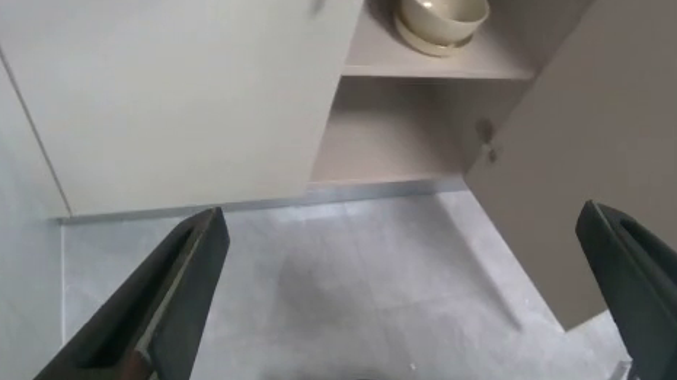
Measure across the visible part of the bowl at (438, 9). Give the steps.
Physical size ~ 14.9 cm
Opposite edges: (399, 9), (488, 9)
Size in pixels = 488 - 399 = 89 px
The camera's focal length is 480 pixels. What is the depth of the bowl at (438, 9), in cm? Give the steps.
Distance from the camera = focal length * physical size / size in pixels = 480 * 14.9 / 89 = 80.4 cm
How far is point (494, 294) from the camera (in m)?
1.091
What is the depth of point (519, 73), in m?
0.834
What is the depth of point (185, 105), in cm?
64.9
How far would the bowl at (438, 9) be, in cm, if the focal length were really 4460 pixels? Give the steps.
Distance from the camera = focal length * physical size / size in pixels = 4460 * 14.9 / 89 = 746.7 cm
